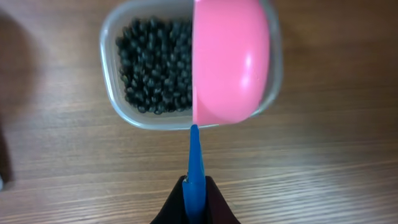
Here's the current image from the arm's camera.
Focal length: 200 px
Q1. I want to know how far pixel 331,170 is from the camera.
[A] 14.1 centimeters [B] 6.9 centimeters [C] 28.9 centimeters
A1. C

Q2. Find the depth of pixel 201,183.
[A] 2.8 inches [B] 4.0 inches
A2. A

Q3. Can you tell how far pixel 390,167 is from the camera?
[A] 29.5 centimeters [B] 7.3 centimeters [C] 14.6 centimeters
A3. A

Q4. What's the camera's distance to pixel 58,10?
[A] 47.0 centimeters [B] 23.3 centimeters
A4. B

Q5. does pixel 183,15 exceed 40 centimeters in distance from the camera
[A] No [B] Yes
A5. A

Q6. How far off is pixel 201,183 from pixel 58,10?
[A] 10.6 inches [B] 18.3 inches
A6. A

